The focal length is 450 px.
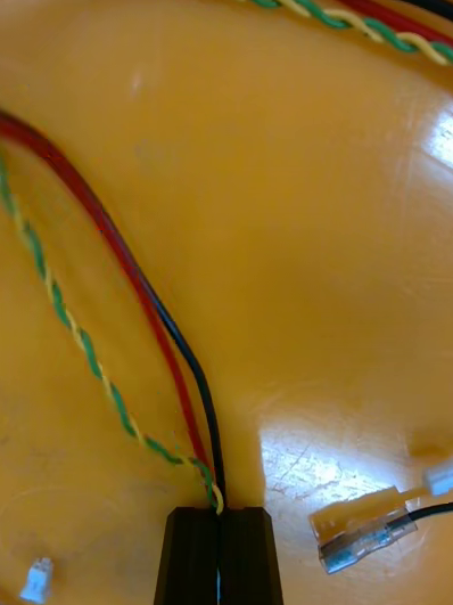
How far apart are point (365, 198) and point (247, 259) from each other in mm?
22

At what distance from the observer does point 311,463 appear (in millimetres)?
97

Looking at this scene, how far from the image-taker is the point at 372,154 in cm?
7.2

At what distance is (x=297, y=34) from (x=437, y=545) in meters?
0.115

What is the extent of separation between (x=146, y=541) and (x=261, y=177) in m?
0.086

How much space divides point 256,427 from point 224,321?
2.5 centimetres

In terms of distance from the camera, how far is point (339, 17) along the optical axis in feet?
0.210

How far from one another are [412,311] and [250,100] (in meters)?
0.047

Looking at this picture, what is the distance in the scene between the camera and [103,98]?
6.8 centimetres

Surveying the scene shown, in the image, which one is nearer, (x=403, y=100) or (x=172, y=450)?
(x=403, y=100)

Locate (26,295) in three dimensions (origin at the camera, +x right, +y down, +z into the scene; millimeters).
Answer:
(-36, -1, 79)

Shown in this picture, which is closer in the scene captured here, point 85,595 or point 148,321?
point 148,321

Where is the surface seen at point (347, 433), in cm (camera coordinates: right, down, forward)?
(2.5, 2.7, 9.4)

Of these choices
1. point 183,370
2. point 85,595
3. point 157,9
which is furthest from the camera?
point 85,595

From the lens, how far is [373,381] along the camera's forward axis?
89mm

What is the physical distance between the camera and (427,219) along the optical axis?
7.7cm

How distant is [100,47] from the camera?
0.213 ft

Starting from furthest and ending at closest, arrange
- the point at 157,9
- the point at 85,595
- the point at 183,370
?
the point at 85,595
the point at 183,370
the point at 157,9

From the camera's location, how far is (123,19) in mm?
64

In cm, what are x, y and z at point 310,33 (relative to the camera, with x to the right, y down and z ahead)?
(1.2, -3.9, 6.5)

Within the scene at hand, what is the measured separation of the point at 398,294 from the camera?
0.270 ft

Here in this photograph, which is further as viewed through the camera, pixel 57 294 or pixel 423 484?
pixel 423 484
